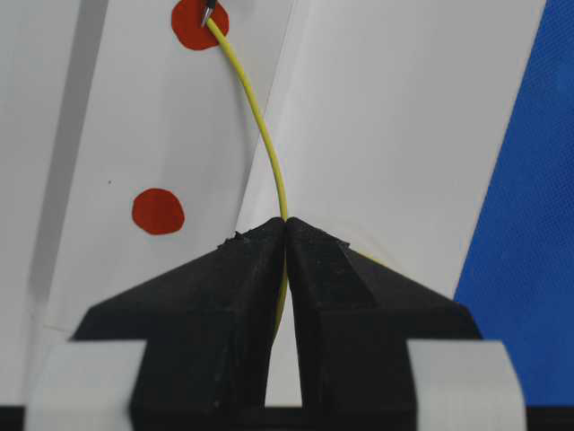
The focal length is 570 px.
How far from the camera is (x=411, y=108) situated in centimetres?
21.3

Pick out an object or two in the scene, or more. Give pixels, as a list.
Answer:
- thin yellow solder wire (259, 126)
- small dark metal point (207, 12)

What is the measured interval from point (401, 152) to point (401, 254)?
0.040 meters

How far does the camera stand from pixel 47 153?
7.99 inches

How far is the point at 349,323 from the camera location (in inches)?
2.90

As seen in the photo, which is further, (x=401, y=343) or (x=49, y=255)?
(x=49, y=255)

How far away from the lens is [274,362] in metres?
0.227

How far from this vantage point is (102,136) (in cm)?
17.9

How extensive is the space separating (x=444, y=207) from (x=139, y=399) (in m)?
0.180

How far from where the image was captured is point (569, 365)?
0.779ft

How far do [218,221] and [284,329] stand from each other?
0.199 feet

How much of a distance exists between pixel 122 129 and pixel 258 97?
0.044 m

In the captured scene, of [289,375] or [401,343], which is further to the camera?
[289,375]

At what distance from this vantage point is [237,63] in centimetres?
17.0

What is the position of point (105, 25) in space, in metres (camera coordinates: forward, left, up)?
(0.169, 0.051, 0.055)

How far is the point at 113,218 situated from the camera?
0.607 ft

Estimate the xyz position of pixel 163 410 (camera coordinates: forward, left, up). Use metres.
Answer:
(0.060, 0.012, -0.021)

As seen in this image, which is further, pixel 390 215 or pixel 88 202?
pixel 390 215
